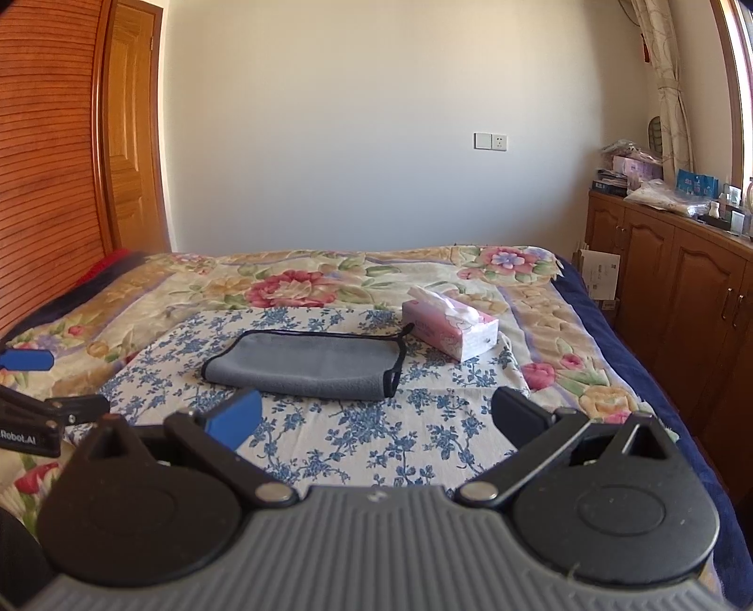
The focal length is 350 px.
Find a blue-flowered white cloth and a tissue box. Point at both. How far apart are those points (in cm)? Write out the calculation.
Blue-flowered white cloth: at (435, 434), depth ~ 40.6 cm
Tissue box: at (464, 340), depth ~ 53.8 cm
Gap in the image plane ~ 12.3 cm
Depth gap = 53.8 - 40.6 = 13.2 cm
Straight-line distance = sqrt(gap in the image plane**2 + depth gap**2) = sqrt(12.3**2 + 13.2**2) = 18.0 cm
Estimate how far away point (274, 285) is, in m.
0.973
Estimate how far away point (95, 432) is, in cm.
6.4
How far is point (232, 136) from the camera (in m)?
1.730
